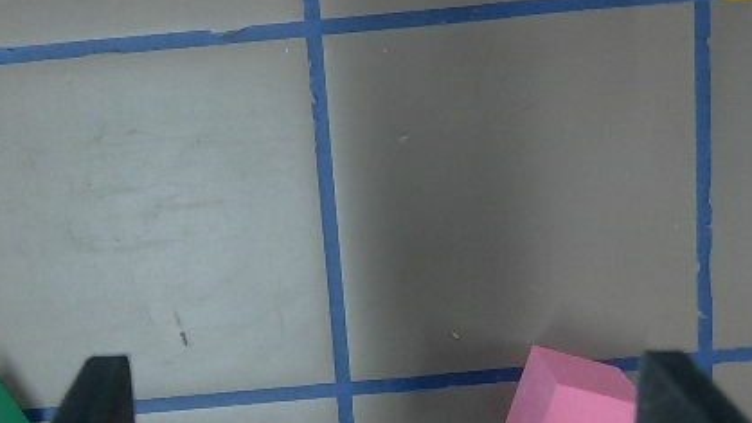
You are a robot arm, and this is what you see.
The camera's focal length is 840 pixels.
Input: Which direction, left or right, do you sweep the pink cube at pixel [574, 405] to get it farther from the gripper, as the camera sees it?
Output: right
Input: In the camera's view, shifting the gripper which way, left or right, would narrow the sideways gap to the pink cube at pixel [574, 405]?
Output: right
